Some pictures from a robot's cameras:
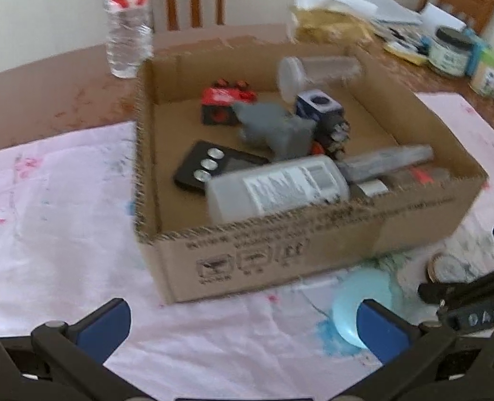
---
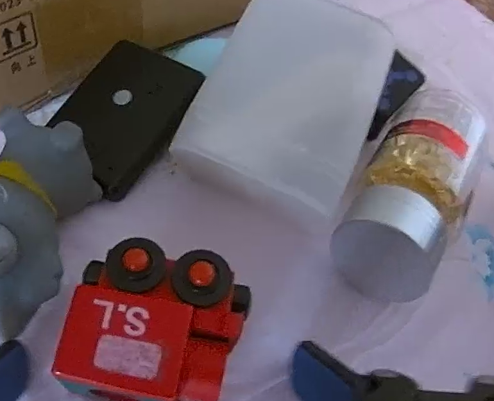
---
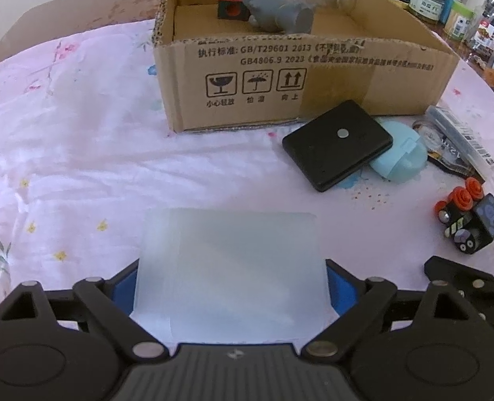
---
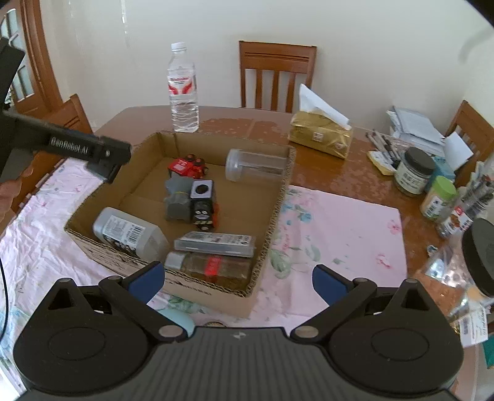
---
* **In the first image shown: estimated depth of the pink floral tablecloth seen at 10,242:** 26 centimeters
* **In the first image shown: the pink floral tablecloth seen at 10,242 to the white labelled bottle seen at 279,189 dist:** 24 centimeters
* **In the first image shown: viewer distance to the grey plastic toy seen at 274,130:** 29 centimeters
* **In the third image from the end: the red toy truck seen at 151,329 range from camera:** 13 centimeters
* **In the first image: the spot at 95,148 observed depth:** 34 centimeters
